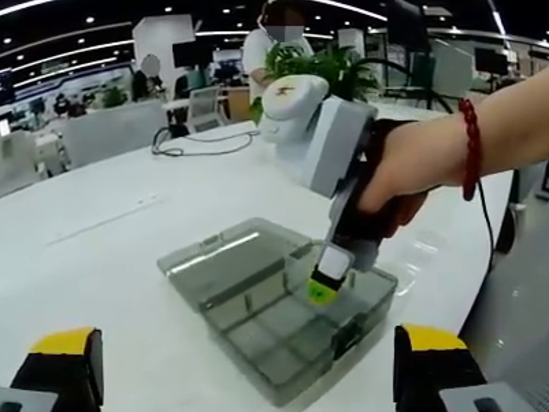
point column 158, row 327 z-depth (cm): 27.6
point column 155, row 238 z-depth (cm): 44.7
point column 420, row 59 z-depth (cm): 171.3
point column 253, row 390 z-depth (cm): 21.2
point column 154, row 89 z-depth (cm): 365.6
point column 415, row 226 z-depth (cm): 43.2
